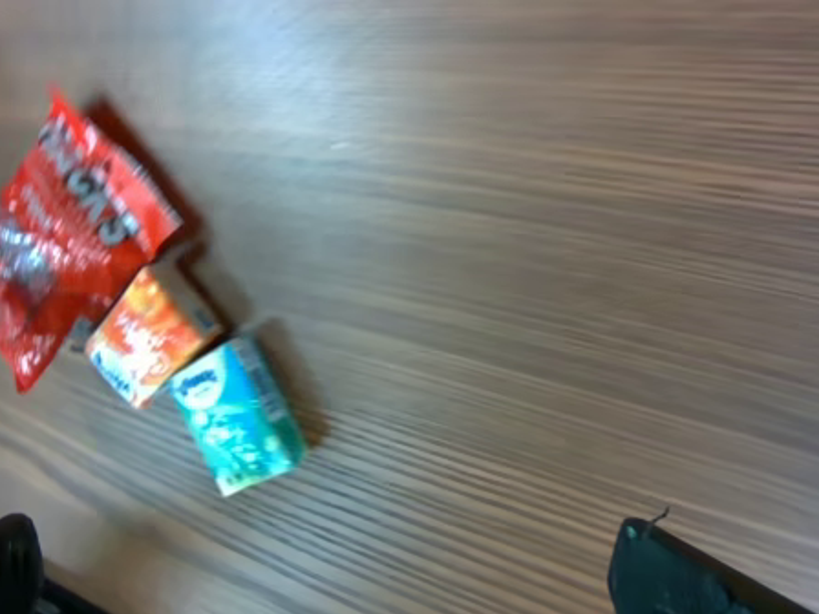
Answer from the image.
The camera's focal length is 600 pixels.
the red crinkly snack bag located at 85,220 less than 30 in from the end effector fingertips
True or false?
True.
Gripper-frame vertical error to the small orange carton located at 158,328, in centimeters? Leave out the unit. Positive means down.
6.1
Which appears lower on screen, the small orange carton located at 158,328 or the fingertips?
The fingertips.
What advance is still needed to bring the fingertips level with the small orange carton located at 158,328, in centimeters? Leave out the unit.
21.7
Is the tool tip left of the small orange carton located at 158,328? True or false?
False.
